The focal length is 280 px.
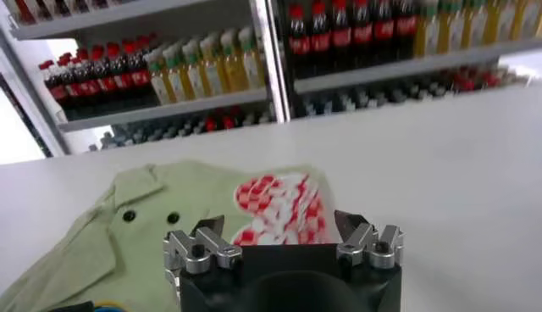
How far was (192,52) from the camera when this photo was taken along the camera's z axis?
3.059ft

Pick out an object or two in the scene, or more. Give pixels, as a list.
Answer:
- shirt [145,233]
- graphic [284,198]
